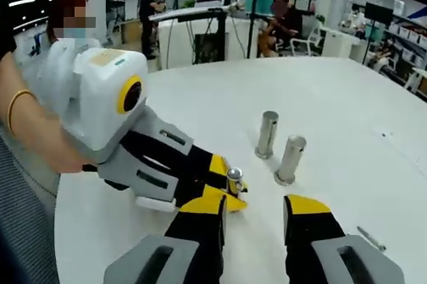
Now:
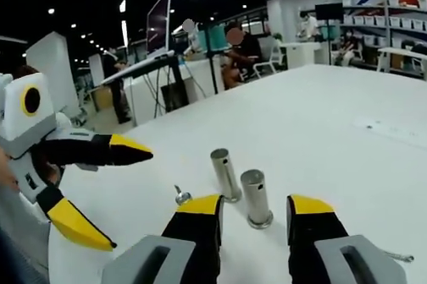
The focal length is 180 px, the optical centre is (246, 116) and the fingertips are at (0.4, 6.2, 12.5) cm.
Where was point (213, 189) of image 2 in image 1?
[247, 143]
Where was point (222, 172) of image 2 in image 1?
[267, 129]
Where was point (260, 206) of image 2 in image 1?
[291, 167]
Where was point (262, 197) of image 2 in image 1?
[296, 159]
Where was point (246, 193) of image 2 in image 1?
[287, 152]
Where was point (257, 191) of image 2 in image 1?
[297, 153]
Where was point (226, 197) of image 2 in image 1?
[259, 152]
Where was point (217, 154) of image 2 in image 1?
[268, 115]
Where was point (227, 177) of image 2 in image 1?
[269, 135]
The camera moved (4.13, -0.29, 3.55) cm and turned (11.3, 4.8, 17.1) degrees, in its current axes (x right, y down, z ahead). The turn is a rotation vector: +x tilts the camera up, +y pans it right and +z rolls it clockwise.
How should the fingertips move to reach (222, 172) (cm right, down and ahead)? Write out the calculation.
Match in image 1: (267, 129)
Lens distortion: small
Corrected for the turn = (267, 129) rotated by (-11.3, -4.8, -17.1) degrees = (261, 160)
Shift in x = 261 - 222 = 39 px
Pixels from centre = 261 - 246 = 15 px
Depth = (focal length × move right - pixels from centre × move ahead) / shift = (180 × 4.13 - 15 × 3.55) / 39 = (743.4 - 53.25) / 39 = 690.15 / 39 = 17.7 cm
Right of the camera ≈ -2.4 cm
Down from the camera ≈ 5.7 cm
Offset = (right, down, depth) - fingertips = (-2.4, 5.7, 17.7) - (0.4, 6.2, 12.5) = (-2.8, -0.5, 5.2) cm
Is that point where the fingertips would close? no
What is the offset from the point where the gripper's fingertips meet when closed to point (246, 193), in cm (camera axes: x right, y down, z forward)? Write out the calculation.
Match in image 1: (287, 152)
Lens distortion: small
Corrected for the turn = (287, 152) rotated by (-11.3, -4.8, -17.1) degrees = (288, 177)
Shift in x = 288 - 246 = 42 px
Pixels from centre = 288 - 246 = 42 px
Depth = (focal length × move right - pixels from centre × move ahead) / shift = (180 × 4.13 - 42 × 3.55) / 42 = (743.4 - 149.1) / 42 = 594.3 / 42 = 14.1 cm
Right of the camera ≈ 0.0 cm
Down from the camera ≈ 6.4 cm
Offset = (right, down, depth) - fingertips = (0.0, 6.4, 14.1) - (0.4, 6.2, 12.5) = (-0.4, 0.2, 1.6) cm
Is that point where the fingertips would close? no
